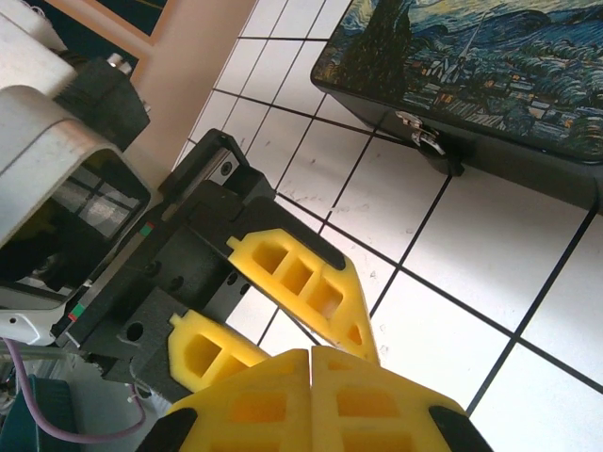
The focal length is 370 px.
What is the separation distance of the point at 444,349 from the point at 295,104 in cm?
34.5

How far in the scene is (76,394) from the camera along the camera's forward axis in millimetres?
669

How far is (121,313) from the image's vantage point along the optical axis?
12.4 cm

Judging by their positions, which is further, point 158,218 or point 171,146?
point 171,146

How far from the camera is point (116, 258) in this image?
12.9 cm

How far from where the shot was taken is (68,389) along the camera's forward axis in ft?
2.249

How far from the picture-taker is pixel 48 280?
0.095 metres

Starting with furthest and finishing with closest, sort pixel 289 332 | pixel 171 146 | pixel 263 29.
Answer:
pixel 171 146 → pixel 263 29 → pixel 289 332

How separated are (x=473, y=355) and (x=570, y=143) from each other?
0.490ft

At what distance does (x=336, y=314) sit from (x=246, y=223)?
43 millimetres

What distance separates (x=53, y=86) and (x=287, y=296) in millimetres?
85

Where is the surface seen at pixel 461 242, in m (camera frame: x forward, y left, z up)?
(0.280, -0.121, -0.009)

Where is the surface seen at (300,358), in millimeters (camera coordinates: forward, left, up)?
(82, 0, -28)

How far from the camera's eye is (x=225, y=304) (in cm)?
17.2

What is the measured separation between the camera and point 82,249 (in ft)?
0.337

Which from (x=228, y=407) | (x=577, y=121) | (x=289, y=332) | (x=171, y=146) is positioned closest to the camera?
(x=228, y=407)

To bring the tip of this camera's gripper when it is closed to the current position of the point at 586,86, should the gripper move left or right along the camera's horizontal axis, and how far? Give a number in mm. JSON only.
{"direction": "right", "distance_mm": 132}

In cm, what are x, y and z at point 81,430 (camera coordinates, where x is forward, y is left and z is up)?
(61.4, 36.6, -33.5)

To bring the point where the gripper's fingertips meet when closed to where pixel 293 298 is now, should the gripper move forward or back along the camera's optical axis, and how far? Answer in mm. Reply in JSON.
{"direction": "forward", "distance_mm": 29}

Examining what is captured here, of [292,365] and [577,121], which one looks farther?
[577,121]

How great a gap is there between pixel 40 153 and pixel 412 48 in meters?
0.250

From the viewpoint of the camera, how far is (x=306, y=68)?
19.07 inches

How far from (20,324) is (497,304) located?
432mm

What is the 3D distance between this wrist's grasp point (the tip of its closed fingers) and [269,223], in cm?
5.3

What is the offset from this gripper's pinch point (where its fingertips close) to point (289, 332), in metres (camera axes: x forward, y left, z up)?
(0.279, 0.014, -0.068)

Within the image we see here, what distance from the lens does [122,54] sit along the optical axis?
62.7 cm
